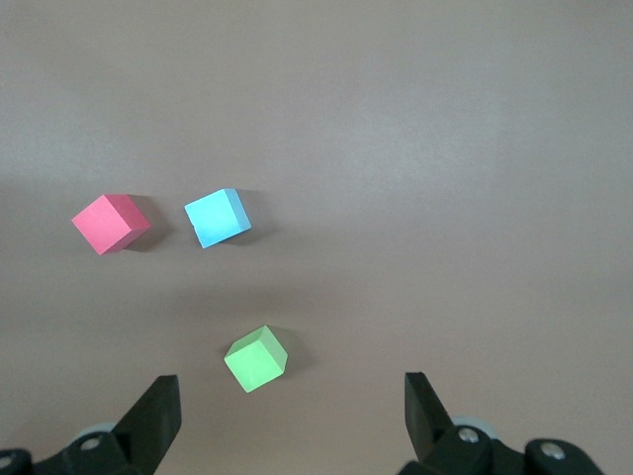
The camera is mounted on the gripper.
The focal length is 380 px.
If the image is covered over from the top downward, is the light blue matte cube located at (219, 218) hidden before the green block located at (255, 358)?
yes
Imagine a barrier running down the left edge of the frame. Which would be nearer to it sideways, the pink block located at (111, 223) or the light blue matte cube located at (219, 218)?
the pink block
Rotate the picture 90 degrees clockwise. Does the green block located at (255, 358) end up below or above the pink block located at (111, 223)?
below
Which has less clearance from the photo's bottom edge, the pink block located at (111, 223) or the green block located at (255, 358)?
the green block
